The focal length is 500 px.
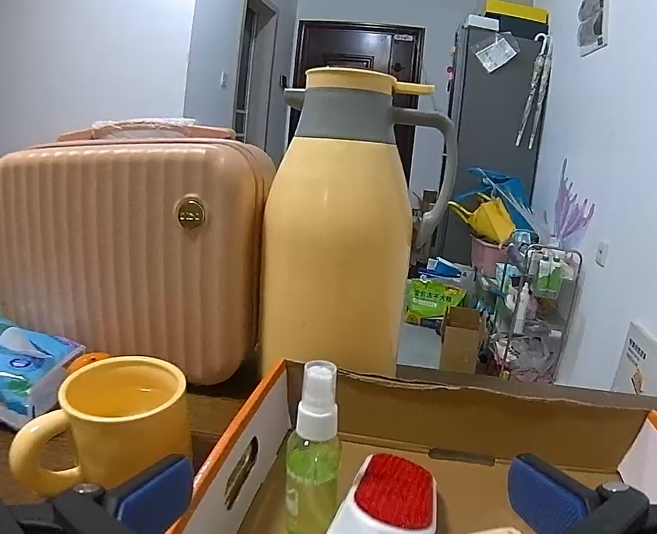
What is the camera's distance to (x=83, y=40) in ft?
8.169

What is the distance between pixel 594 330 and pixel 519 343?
415 mm

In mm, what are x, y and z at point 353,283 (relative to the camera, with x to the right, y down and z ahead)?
(21, 14, 425)

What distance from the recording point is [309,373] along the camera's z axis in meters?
0.256

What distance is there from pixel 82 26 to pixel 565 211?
2.855 metres

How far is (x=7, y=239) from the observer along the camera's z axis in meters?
0.441

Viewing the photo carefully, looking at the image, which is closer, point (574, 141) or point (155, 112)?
point (574, 141)

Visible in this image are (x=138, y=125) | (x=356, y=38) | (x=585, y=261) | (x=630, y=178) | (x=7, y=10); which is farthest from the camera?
(x=356, y=38)

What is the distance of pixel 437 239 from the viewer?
10.187ft

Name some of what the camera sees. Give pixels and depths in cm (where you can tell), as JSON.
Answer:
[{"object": "peach case", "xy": [122, 239], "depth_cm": 42.8}, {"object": "red-headed white brush", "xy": [393, 507], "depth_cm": 24.6}, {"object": "green spray bottle", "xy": [312, 478], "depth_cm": 25.9}, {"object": "tall yellow jug", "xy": [337, 225], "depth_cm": 41.1}, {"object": "orange-rimmed cardboard box", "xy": [486, 408], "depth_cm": 37.5}, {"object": "yellow mug", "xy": [115, 417]}]

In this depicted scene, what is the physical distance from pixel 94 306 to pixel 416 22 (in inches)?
173.66

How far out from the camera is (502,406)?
0.372 metres

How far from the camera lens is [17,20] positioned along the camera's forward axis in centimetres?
250.5

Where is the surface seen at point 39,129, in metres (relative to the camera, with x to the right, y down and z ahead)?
(-1.804, -0.917, 2.657)

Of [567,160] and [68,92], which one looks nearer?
[567,160]

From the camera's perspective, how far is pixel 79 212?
425 millimetres

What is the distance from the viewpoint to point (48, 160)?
1.371 feet

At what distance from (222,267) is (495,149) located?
105.80 inches
